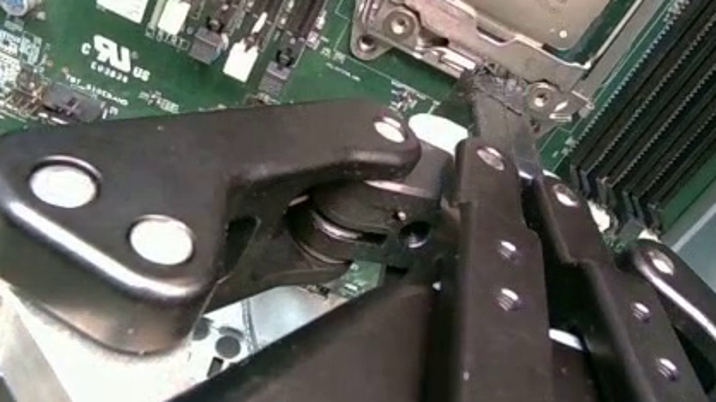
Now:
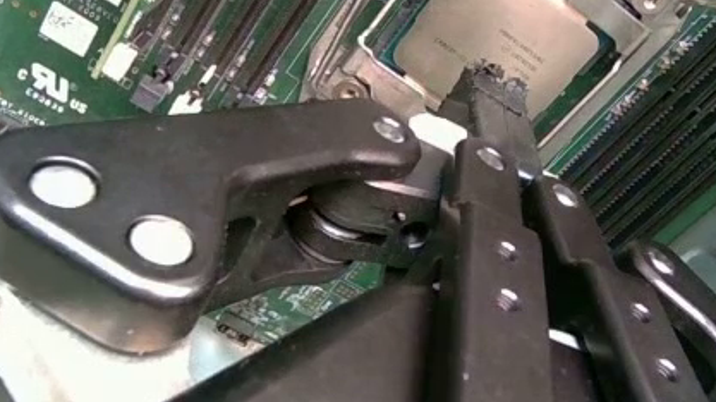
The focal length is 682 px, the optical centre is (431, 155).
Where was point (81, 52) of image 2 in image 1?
[137, 18]
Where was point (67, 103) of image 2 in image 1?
[131, 72]
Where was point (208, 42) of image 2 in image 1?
out of view
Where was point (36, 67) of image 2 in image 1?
[98, 40]
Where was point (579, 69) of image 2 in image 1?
out of view
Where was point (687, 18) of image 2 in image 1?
out of view
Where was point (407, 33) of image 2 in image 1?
out of view
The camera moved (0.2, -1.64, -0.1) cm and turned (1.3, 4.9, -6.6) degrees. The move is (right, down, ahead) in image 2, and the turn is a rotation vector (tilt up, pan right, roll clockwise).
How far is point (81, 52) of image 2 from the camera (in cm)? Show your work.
Same point in image 1: (137, 18)
Lens distortion: small
Corrected for the turn = (137, 18) rotated by (-1.3, -4.9, 6.6) degrees = (85, -9)
Disparity in y = -9 − 52 = -61 px
Pixels from centre = -9 − 155 = -164 px
Depth = (focal length × move down − pixels from centre × move ahead) ÷ disparity = (682 × (-1.64) − (-164) × (-0.1)) ÷ (-61) = (-1118.48 − 16.4) ÷ (-61) = -1134.88 ÷ (-61) = 18.6 cm
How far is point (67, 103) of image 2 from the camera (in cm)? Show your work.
Same point in image 1: (131, 72)
Lens distortion: small
Corrected for the turn = (131, 72) rotated by (-1.3, -4.9, 6.6) degrees = (71, 46)
Disparity in y = 46 − 103 = -57 px
Pixels from centre = 46 − 155 = -109 px
Depth = (focal length × move down − pixels from centre × move ahead) ÷ disparity = (682 × (-1.64) − (-109) × (-0.1)) ÷ (-57) = (-1118.48 − 10.9) ÷ (-57) = -1129.38 ÷ (-57) = 19.8 cm
